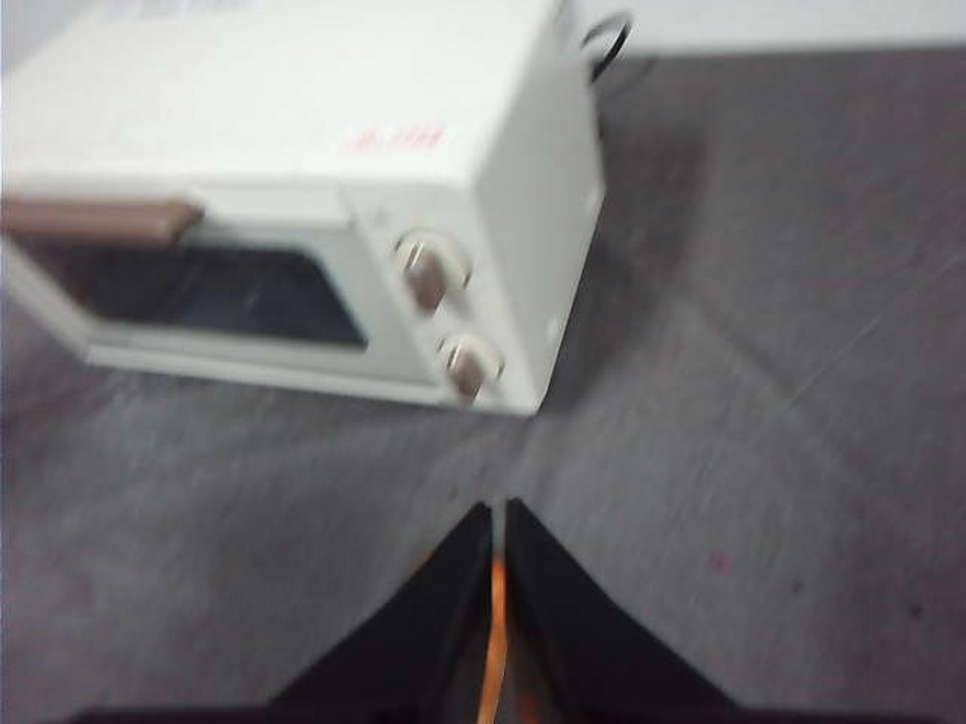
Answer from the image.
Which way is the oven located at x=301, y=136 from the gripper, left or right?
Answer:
Left, judging by the image.
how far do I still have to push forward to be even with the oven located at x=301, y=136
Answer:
8.9 in.
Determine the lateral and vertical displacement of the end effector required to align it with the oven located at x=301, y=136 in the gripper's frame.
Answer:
Shift 3.5 in to the left and 2.1 in up.
